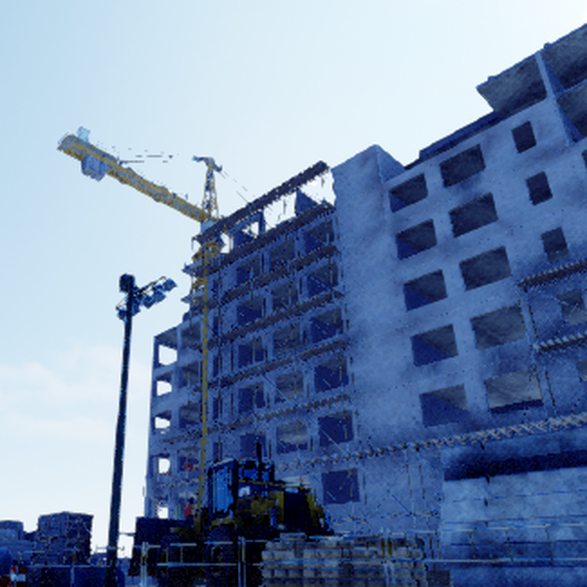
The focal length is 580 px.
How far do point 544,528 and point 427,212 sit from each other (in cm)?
3441

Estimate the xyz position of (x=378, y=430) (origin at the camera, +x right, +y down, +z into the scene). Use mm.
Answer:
(5259, 9235, 39756)

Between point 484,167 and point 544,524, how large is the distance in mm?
38810

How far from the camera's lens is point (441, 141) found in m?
54.8

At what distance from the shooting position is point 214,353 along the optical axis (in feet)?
174

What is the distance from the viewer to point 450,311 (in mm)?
39480

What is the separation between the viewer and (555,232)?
3880cm

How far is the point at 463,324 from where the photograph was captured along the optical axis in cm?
3866

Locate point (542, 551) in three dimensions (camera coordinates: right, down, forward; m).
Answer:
(4.01, 4.33, 10.39)

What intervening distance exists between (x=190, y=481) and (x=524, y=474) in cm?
4012

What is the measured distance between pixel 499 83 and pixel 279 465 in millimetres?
30759

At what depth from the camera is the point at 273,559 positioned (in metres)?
14.1

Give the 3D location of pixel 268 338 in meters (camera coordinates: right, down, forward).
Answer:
(-2.48, 3.93, 49.07)

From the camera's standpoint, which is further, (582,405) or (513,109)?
(513,109)

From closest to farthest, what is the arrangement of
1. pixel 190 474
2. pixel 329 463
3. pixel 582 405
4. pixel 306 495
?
pixel 306 495
pixel 582 405
pixel 329 463
pixel 190 474

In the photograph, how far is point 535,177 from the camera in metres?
40.5

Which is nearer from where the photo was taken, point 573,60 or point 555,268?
point 555,268

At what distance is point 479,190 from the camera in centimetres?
4116

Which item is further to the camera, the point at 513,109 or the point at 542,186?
the point at 513,109

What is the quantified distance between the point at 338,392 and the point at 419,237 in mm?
13645

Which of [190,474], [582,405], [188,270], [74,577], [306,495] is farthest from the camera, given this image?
[188,270]

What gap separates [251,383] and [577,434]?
38597 mm

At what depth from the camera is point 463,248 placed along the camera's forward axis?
133ft
